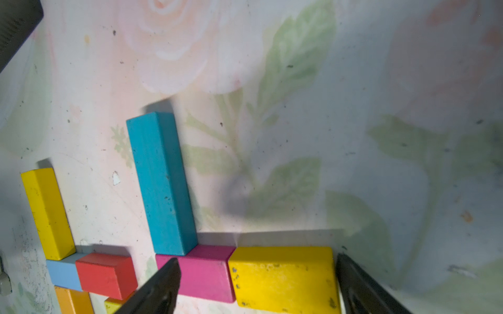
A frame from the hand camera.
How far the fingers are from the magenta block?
4.2 cm
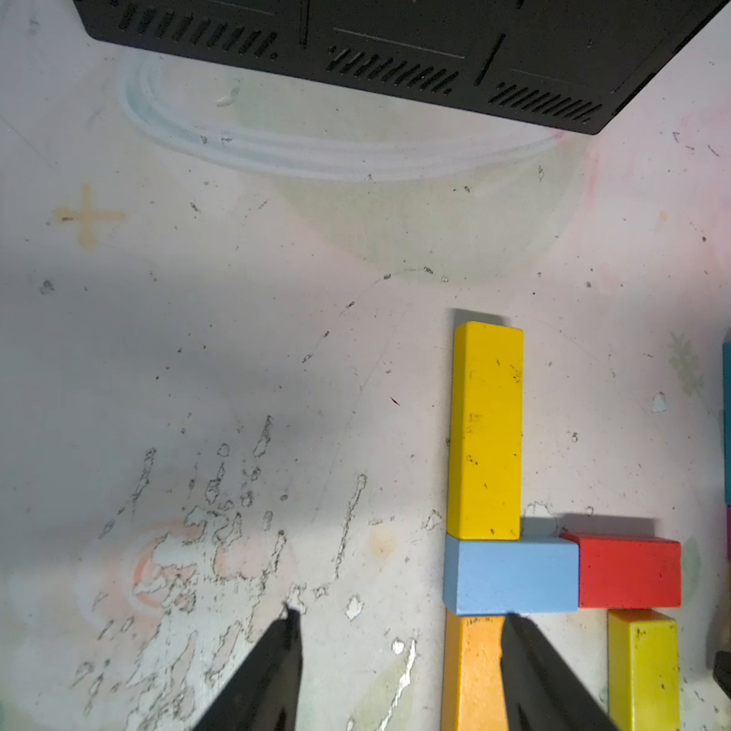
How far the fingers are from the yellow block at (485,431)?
9.9 cm
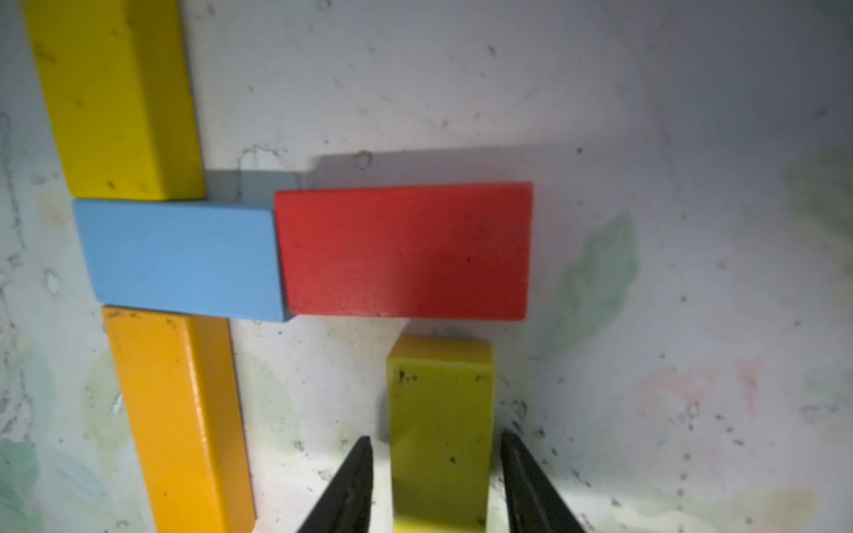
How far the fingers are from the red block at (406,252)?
6.1 cm
